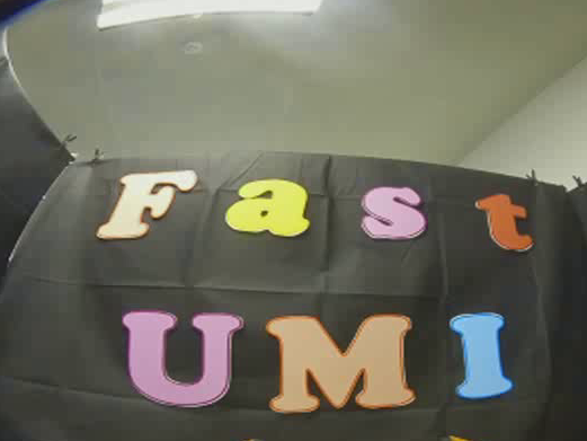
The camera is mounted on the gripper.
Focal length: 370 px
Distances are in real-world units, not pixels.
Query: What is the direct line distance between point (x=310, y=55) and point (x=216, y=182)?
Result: 1.507 meters
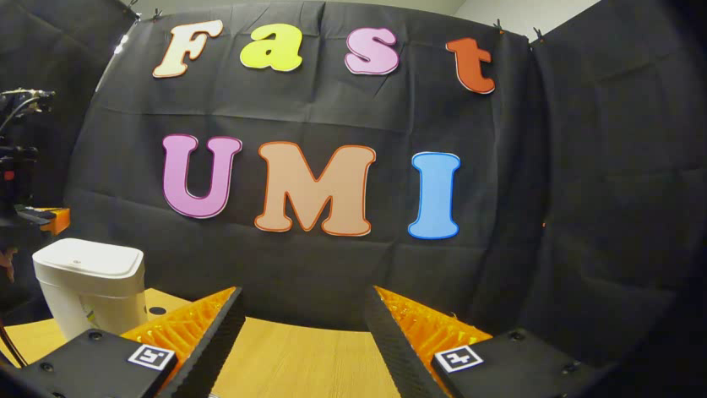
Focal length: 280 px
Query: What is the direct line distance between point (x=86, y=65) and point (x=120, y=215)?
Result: 0.850 meters
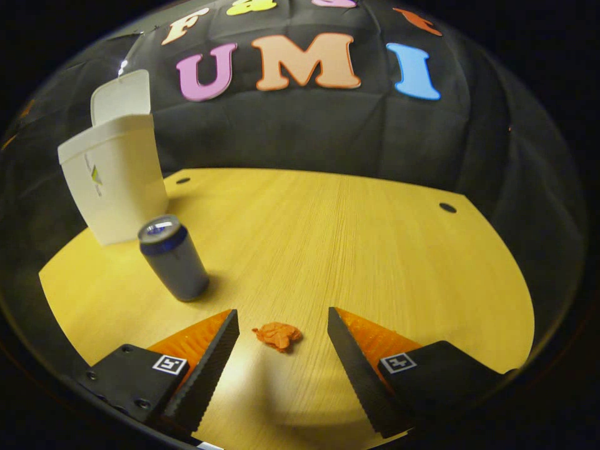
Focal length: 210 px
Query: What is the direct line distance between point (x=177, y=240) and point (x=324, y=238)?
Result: 0.249 meters
